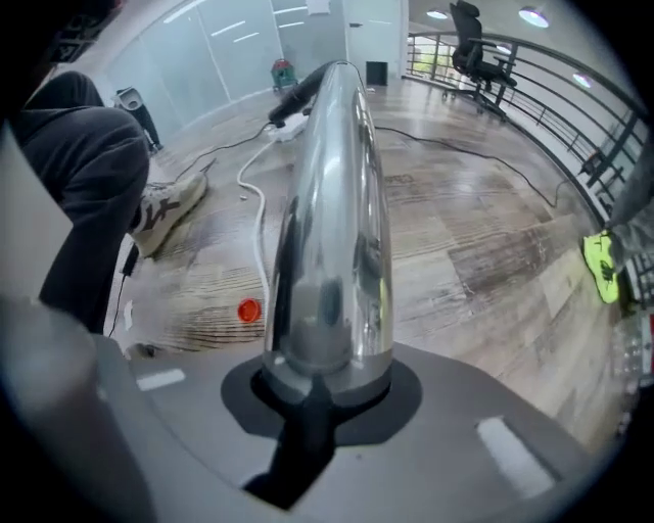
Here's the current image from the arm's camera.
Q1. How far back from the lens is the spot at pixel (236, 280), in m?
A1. Roughly 0.217 m.

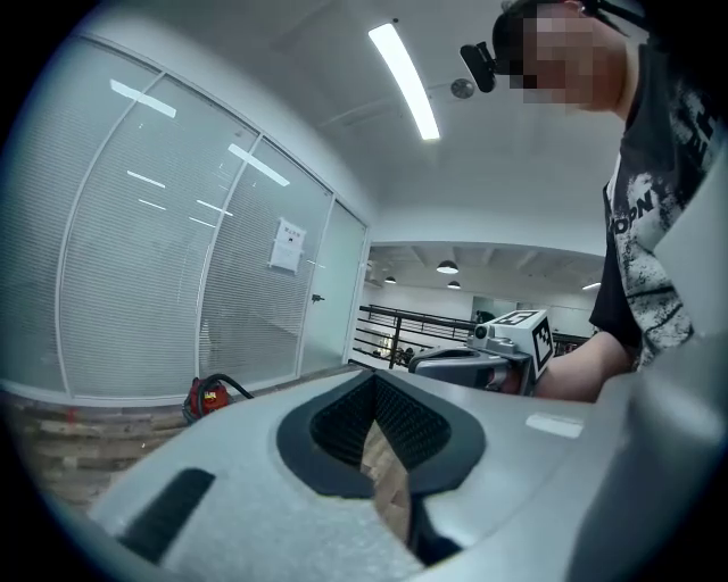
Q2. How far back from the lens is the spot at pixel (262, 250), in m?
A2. Roughly 1.296 m.

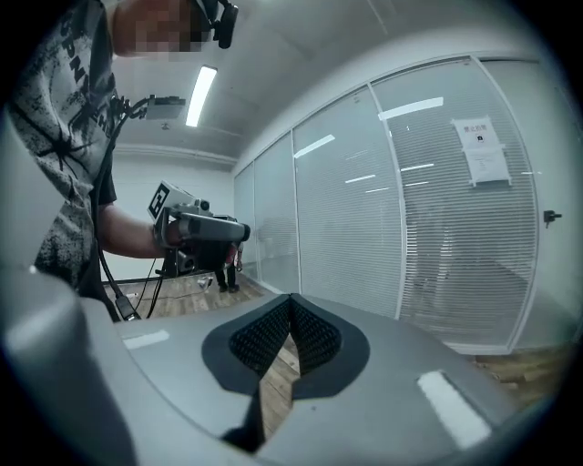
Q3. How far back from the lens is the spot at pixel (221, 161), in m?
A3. Roughly 2.723 m.

